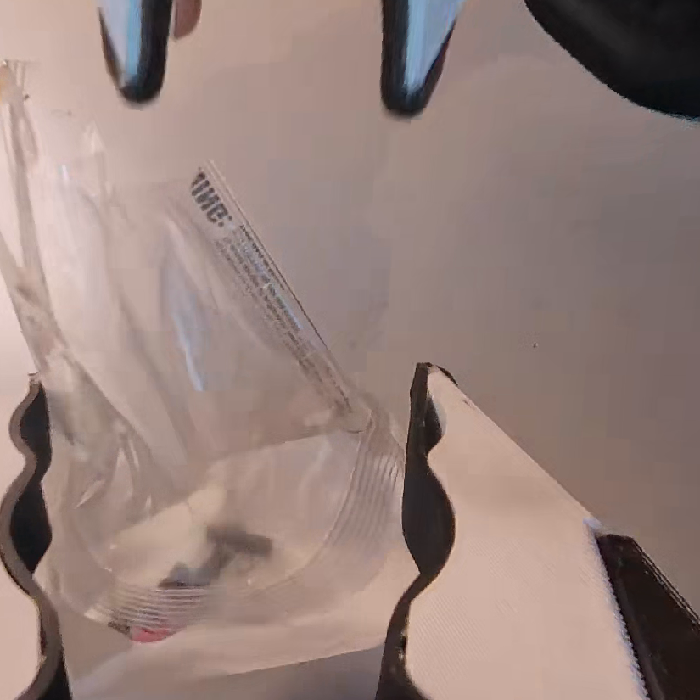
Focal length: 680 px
| nearest pick (the grey table at pixel (657, 338), the spot at (615, 108)) | grey table at pixel (657, 338) |
| shallower of the spot at (178, 638) and the spot at (580, 80) | spot at (178, 638) |
| farther one between the spot at (421, 165) and the spot at (4, 322) | spot at (421, 165) |
| camera proximity the spot at (410, 478) vs the spot at (585, 216) | spot at (410, 478) |
| measured distance the grey table at pixel (657, 338) to the spot at (4, 322) (cm) | 20.8 |
